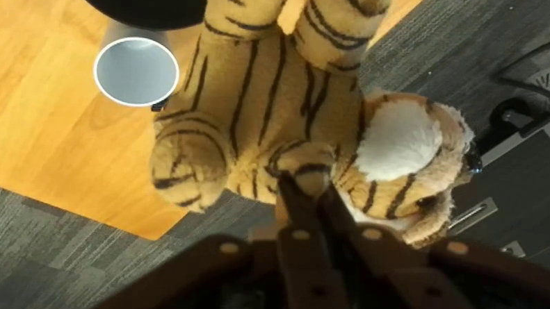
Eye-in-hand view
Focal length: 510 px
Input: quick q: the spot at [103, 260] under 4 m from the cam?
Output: Yes.
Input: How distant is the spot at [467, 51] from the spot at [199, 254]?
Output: My estimate is 1.62 m.
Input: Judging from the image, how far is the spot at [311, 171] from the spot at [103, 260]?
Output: Just about 2.12 m.
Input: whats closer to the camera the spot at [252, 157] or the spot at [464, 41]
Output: Pretty sure it's the spot at [252, 157].
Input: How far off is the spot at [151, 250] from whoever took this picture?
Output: It's about 2.08 m away.
